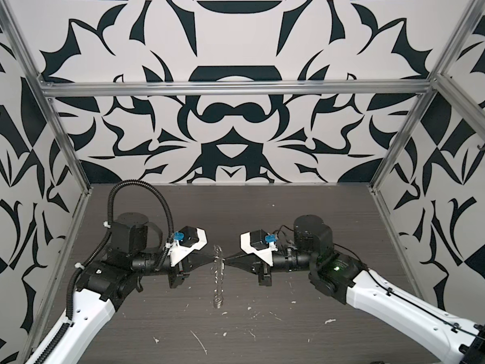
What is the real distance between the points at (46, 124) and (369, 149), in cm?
114.0
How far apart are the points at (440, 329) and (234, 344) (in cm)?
52.6
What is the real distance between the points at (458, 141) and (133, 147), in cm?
102.9
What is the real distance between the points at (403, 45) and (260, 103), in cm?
42.8
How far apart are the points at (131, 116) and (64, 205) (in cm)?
41.6
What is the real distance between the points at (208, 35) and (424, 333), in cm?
84.6
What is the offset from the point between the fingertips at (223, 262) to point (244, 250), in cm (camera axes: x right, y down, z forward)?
3.9, -3.5, -8.7
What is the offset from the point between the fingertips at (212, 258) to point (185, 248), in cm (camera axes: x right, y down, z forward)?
-4.8, -3.2, -10.6
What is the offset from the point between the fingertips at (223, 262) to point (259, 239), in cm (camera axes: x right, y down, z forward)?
6.4, -6.0, -11.3
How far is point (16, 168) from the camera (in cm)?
86.1
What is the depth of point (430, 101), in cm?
96.4
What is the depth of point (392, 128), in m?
1.079
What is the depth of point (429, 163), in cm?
97.1
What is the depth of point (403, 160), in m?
1.106
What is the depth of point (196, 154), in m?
1.164
